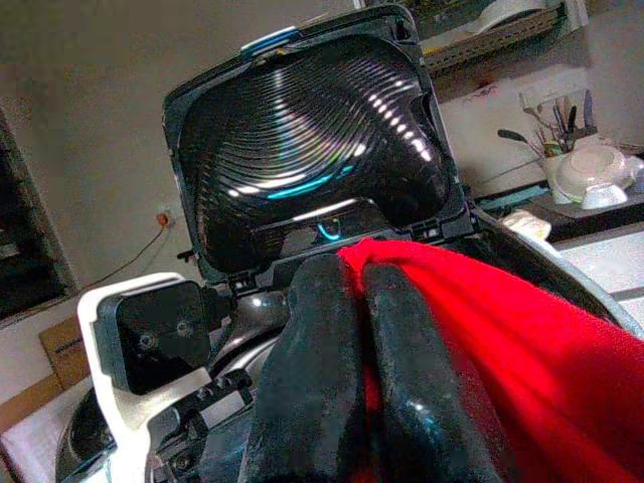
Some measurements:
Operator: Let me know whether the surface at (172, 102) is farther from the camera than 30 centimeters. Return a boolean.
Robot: true
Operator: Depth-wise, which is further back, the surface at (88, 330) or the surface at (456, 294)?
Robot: the surface at (88, 330)
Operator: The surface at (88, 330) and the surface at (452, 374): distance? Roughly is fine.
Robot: approx. 16 centimeters
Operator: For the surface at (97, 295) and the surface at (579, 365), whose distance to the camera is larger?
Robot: the surface at (97, 295)
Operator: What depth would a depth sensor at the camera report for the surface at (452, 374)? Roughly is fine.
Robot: approx. 6 centimeters
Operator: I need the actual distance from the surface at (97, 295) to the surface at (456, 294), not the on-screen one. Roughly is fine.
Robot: approx. 15 centimeters
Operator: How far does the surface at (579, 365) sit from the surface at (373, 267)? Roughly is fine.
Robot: approx. 4 centimeters
